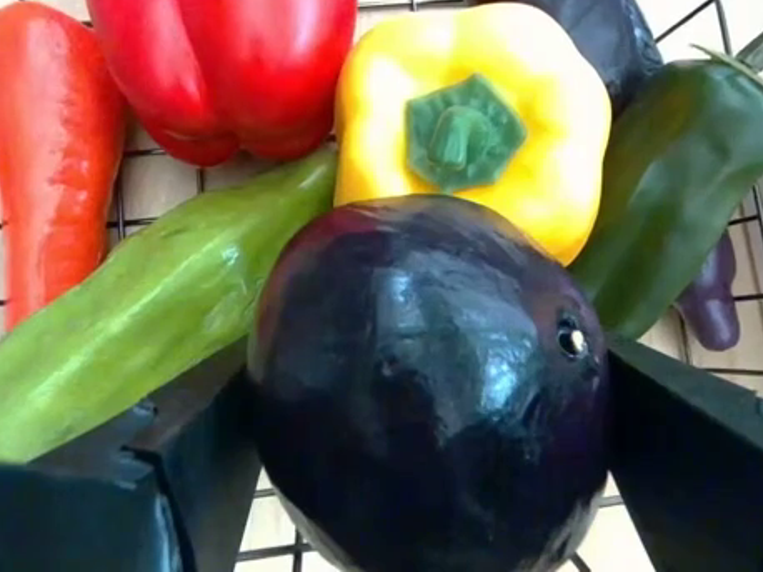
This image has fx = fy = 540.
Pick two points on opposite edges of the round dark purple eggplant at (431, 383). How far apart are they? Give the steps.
Actual size ≈ 5.4 cm
Edge pixels: (249, 383), (607, 383)
Size in pixels = 607 - 249 = 358 px
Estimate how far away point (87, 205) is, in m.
0.157
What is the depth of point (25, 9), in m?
0.150
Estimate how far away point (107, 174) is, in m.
0.163
